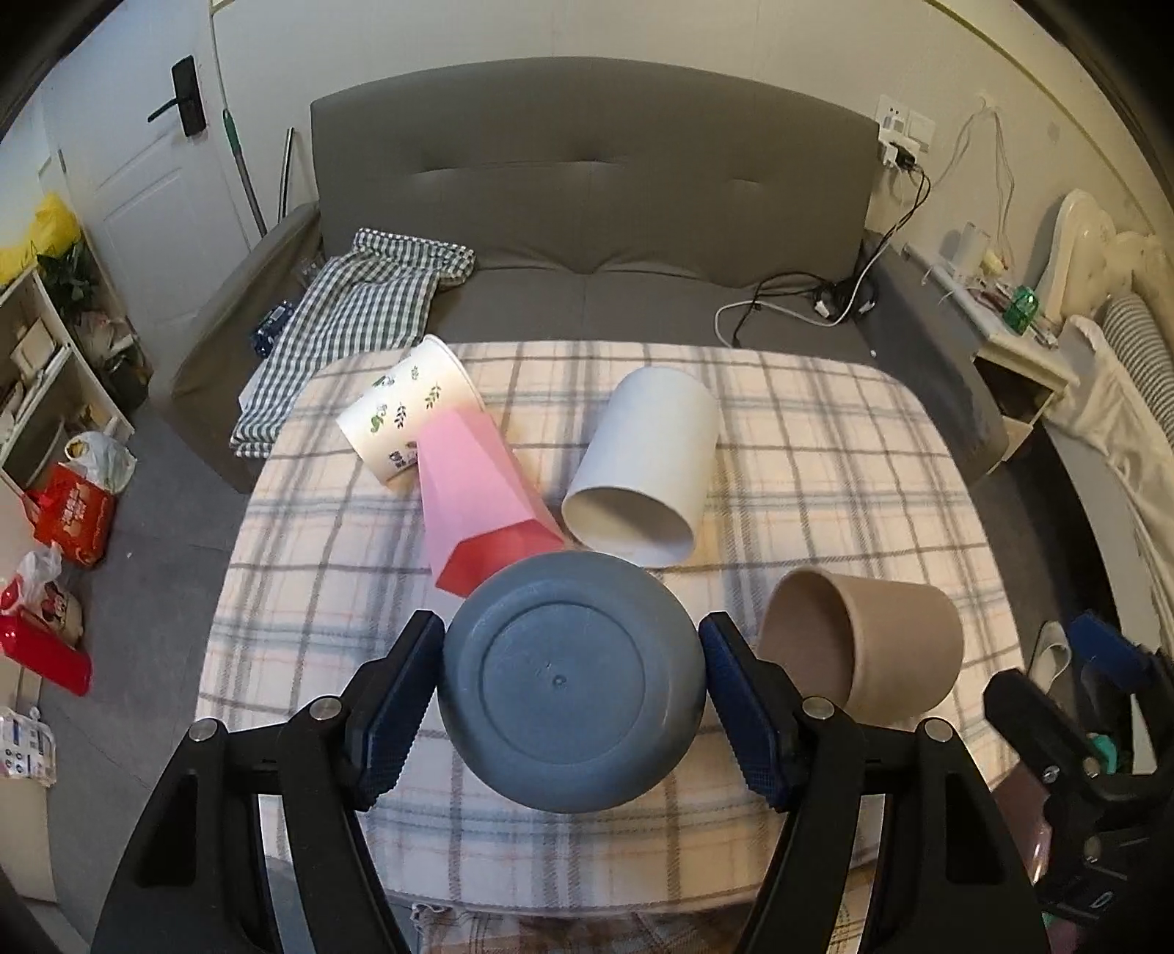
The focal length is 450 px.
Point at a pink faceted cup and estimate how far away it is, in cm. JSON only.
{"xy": [485, 507], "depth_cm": 20.1}
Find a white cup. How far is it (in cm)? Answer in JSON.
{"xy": [646, 470], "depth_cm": 20.3}
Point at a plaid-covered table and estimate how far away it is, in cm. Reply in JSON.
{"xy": [844, 456], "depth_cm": 30.0}
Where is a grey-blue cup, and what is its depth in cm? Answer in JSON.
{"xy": [571, 679], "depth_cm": 9.3}
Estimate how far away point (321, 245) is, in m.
0.772
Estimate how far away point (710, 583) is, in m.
0.245
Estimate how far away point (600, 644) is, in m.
0.095
